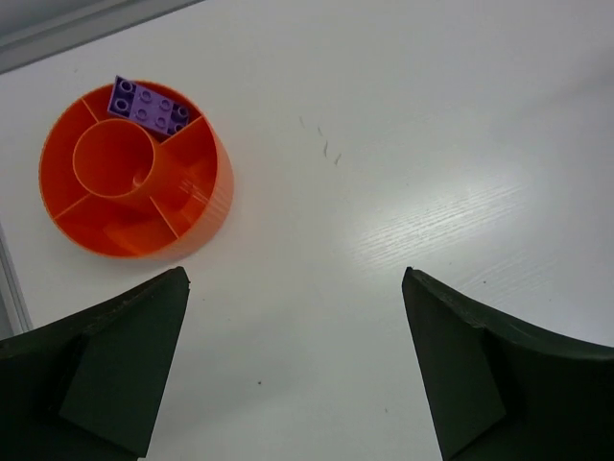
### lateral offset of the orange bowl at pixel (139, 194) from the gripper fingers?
0.123m to the left

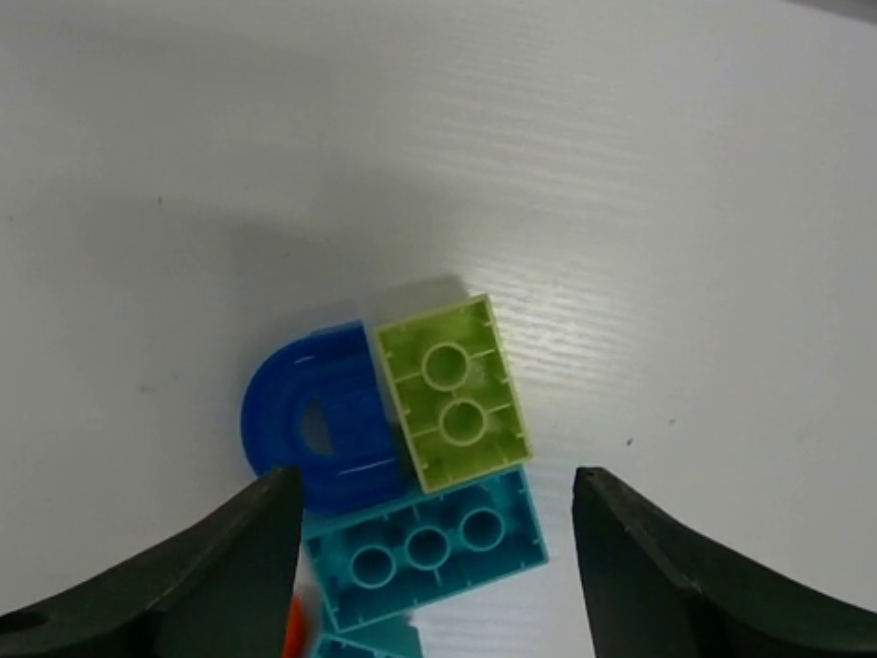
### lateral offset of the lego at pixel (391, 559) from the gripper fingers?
0.013m to the left

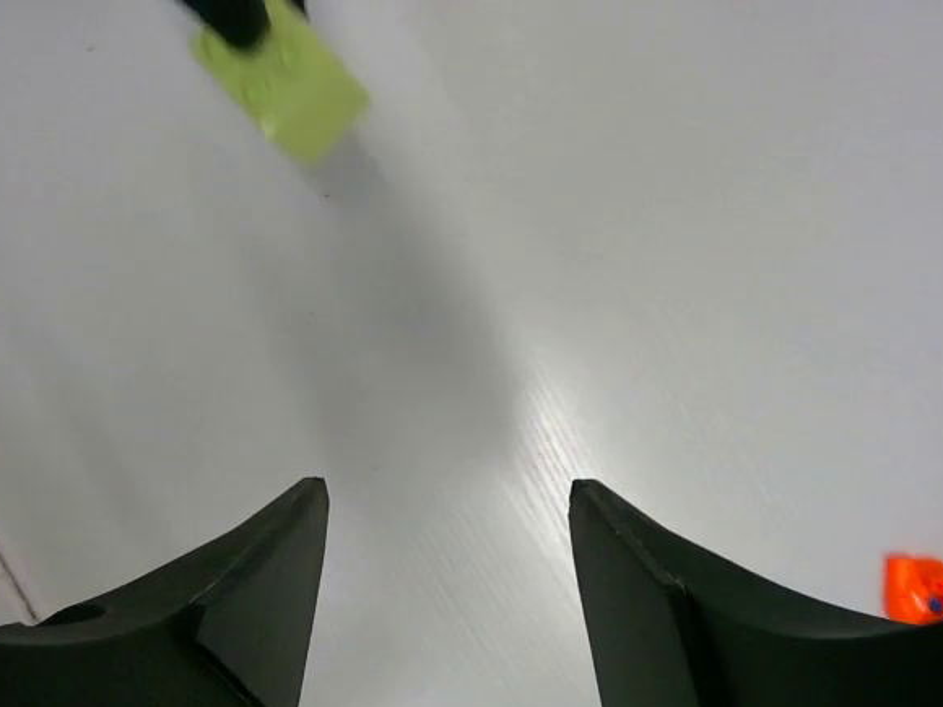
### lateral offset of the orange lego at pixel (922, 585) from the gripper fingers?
0.275m to the right

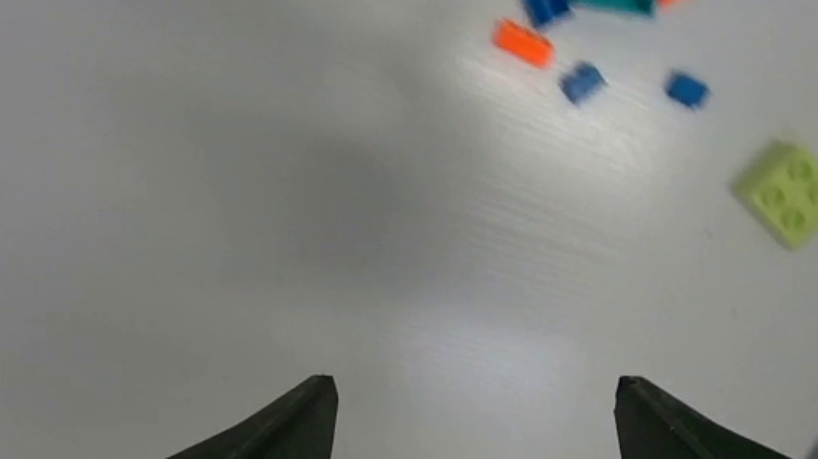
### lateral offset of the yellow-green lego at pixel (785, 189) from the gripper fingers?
0.142m to the right

